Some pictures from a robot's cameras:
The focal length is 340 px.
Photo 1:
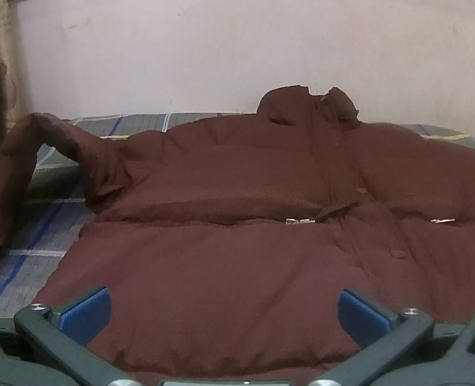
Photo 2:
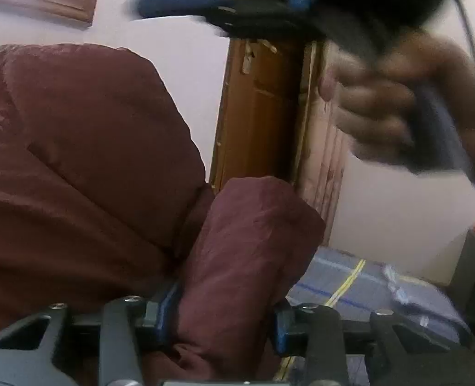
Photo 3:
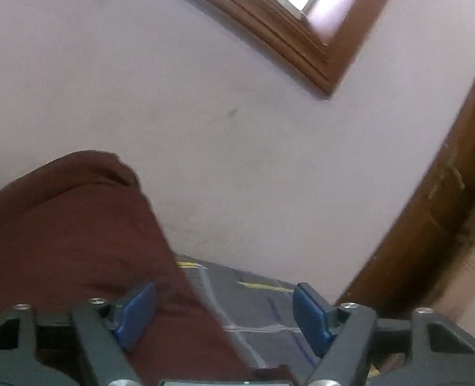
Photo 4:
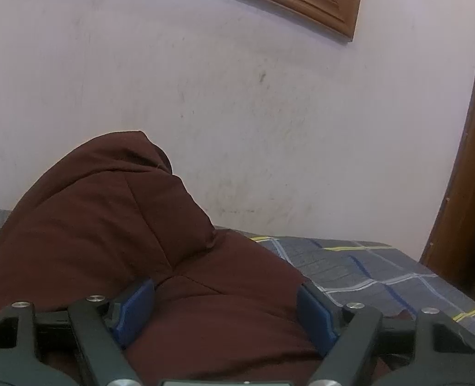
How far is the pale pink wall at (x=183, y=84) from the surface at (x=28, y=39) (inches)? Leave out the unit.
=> 9
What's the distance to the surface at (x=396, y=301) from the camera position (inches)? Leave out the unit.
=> 17
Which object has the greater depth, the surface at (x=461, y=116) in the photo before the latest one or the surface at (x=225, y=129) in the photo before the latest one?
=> surface at (x=461, y=116) in the photo before the latest one
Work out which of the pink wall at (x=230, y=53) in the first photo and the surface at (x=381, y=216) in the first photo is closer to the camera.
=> surface at (x=381, y=216) in the first photo
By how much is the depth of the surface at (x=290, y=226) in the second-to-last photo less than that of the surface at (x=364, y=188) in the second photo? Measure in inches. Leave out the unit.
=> 30
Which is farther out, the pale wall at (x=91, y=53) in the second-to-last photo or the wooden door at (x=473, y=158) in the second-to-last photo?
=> wooden door
